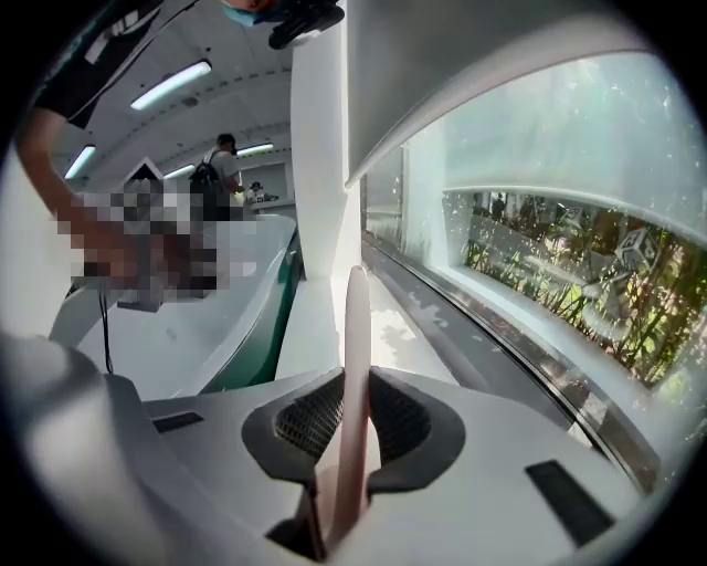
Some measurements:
- Does the camera see the point at (394, 279) from a shorter distance than the point at (360, 282)? Reply YES or NO.
- NO
- Which is the closer of the two, the point at (389, 285) or the point at (397, 306)?
- Of the point at (389, 285) and the point at (397, 306), the one in front from the camera's view is the point at (397, 306).
- What's the as-the-crow-flies distance from the point at (265, 197) to the narrow white ledge at (387, 321)?
- A straight line from the point at (265, 197) to the narrow white ledge at (387, 321) would be 1.571 metres long.
- The point at (267, 279) and the point at (312, 211): which is further from the camera?
- Comparing how far the point at (267, 279) and the point at (312, 211) are from the camera, the farther is the point at (312, 211).
- What's the distance between the point at (389, 285) and the point at (267, 279)?
- A string stretched from the point at (389, 285) to the point at (267, 279) would measure 0.325 metres.
- Say the depth of the narrow white ledge at (387, 321).
- From the viewpoint of this photo, the narrow white ledge at (387, 321) is 0.368 metres away.
